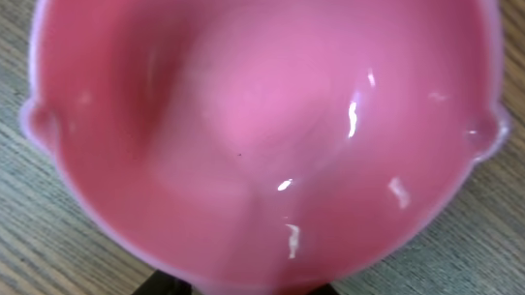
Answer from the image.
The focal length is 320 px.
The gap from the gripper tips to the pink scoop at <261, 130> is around 4.4cm.
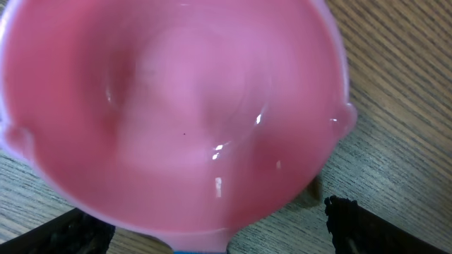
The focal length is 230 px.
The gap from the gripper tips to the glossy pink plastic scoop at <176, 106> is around 4.6cm.
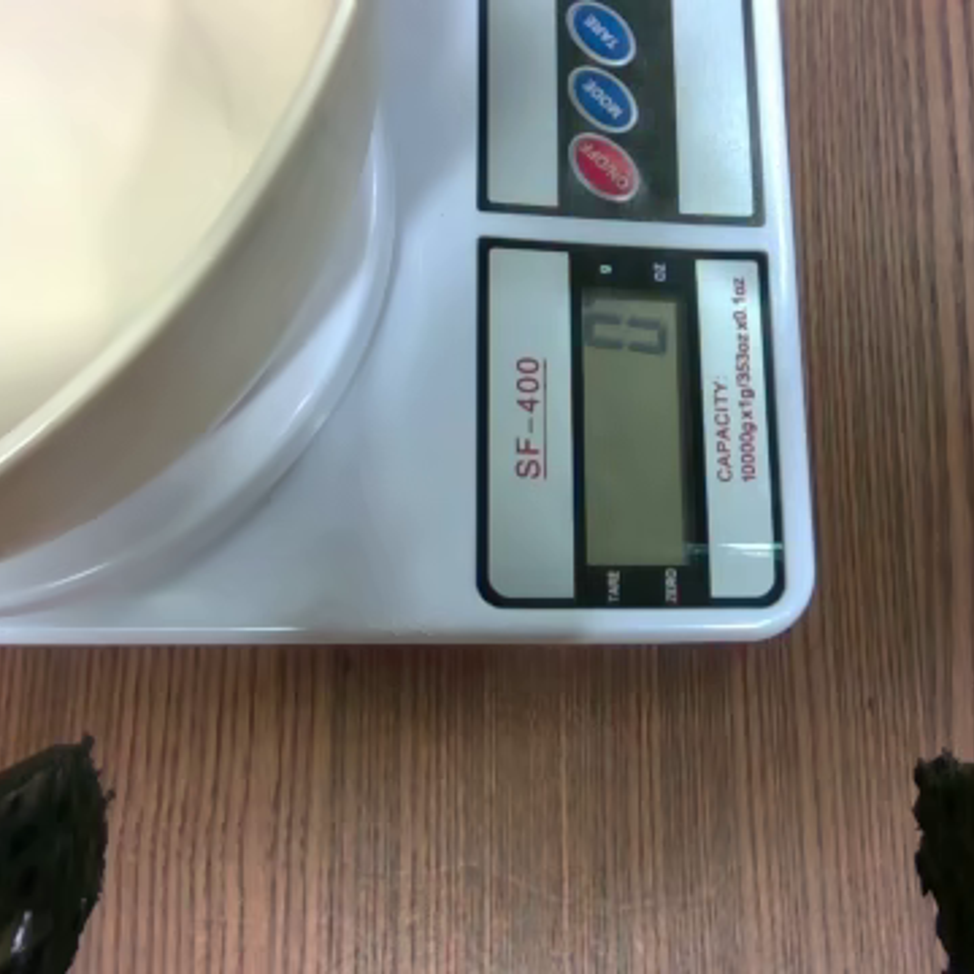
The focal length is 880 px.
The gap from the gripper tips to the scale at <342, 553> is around 6.9cm.
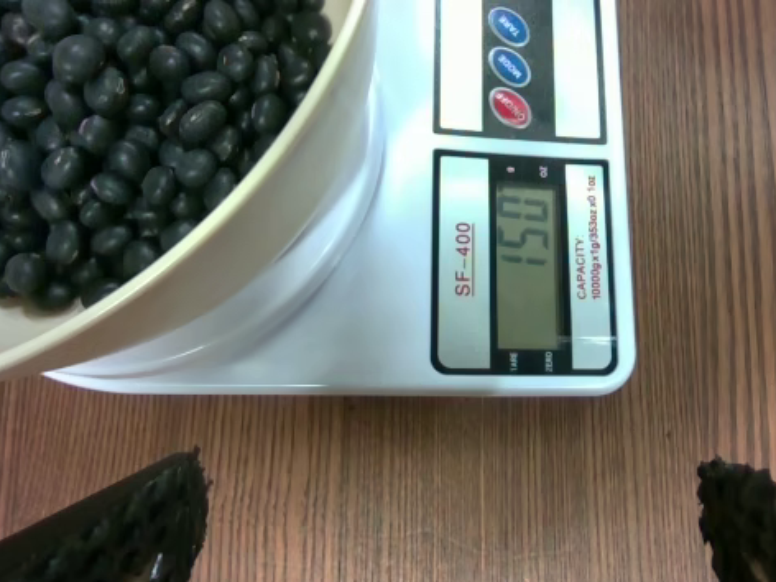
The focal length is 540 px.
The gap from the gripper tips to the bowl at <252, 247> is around 5.5cm.
